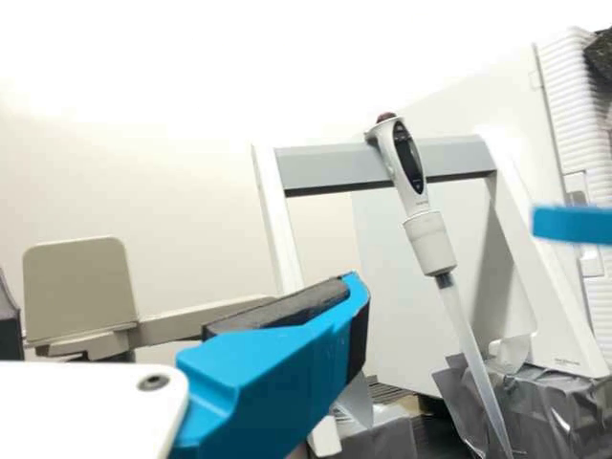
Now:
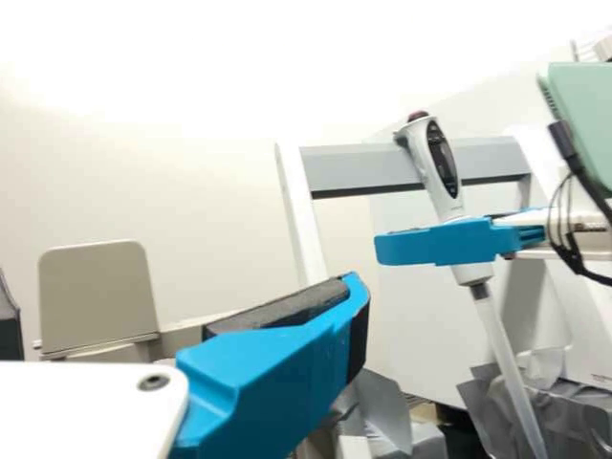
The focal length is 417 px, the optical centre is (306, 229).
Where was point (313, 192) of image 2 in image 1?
[286, 191]
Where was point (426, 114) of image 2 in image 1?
[394, 115]
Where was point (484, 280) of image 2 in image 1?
[448, 270]
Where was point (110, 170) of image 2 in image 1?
[99, 174]
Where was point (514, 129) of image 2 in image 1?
[480, 128]
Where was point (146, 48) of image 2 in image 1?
[134, 54]
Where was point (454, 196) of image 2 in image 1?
[420, 192]
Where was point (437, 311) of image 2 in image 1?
[416, 304]
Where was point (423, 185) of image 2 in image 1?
[392, 183]
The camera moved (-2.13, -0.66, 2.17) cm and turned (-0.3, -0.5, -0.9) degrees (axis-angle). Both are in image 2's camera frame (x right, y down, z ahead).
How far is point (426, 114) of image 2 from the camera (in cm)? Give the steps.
In image 1: (394, 115)
Lens distortion: small
Corrected for the turn = (394, 115) rotated by (0.3, 0.5, 0.9) degrees = (400, 114)
Parallax in x = 400 - 426 = -26 px
Pixels from centre = 400 - 306 = 94 px
Depth = (focal length * move right - pixels from centre * move ahead) / parallax = (417 * (-2.13) - 94 * 2.17) / (-26) = (-888.21 - 203.98) / (-26) = -1092.19 / (-26) = 42.0 cm
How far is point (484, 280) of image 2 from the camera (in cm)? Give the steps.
In image 1: (448, 270)
Lens distortion: small
Corrected for the turn = (448, 270) rotated by (0.3, 0.5, 0.9) degrees = (451, 270)
Parallax in x = 451 - 484 = -33 px
Pixels from centre = 451 - 306 = 145 px
Depth = (focal length * move right - pixels from centre * move ahead) / parallax = (417 * (-2.13) - 145 * 2.17) / (-33) = (-888.21 - 314.65) / (-33) = -1202.86 / (-33) = 36.5 cm
